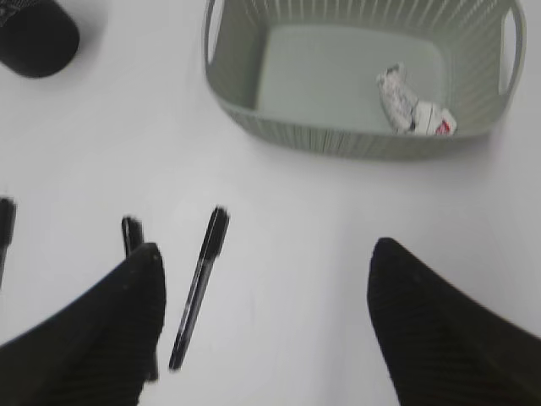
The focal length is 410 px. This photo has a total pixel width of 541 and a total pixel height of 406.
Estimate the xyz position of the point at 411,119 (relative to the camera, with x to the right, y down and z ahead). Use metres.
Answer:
(0.107, -0.053, 0.322)

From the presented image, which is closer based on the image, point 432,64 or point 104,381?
point 104,381

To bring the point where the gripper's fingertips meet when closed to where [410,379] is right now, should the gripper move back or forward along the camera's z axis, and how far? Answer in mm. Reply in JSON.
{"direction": "back", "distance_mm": 28}

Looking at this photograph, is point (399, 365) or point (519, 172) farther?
point (519, 172)

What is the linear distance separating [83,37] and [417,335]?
0.400 meters

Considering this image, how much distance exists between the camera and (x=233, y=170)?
354 mm

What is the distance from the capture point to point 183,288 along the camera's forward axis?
0.338 metres

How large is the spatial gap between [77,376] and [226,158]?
0.293m

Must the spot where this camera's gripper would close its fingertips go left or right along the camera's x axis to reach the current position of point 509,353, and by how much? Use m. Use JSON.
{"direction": "right", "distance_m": 0.039}

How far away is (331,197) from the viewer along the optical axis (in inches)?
13.52

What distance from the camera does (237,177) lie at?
0.352 metres

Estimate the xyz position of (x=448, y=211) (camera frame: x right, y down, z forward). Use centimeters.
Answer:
(14.1, 1.9, 33.5)

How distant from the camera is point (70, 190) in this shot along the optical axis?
36.0 cm

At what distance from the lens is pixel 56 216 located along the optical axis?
1.170 ft

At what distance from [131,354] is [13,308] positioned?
31.5 cm

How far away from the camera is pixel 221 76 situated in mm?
302

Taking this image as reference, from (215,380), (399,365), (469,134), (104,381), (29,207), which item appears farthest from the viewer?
(29,207)

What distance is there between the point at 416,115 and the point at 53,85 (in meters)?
0.318

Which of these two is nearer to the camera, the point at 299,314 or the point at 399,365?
the point at 399,365

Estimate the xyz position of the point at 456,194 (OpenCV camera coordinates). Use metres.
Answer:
(0.149, 0.005, 0.337)

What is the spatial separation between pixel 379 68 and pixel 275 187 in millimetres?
136

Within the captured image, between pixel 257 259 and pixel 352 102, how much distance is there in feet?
0.507

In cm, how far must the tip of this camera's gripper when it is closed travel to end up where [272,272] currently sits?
21.8

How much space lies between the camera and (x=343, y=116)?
353 mm

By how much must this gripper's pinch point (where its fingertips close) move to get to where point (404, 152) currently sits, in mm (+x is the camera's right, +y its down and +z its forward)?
(97, -51, 179)

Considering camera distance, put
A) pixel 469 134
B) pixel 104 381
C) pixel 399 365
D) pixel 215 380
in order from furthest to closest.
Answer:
pixel 215 380
pixel 469 134
pixel 399 365
pixel 104 381

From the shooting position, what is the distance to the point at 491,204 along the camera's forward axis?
13.14 inches
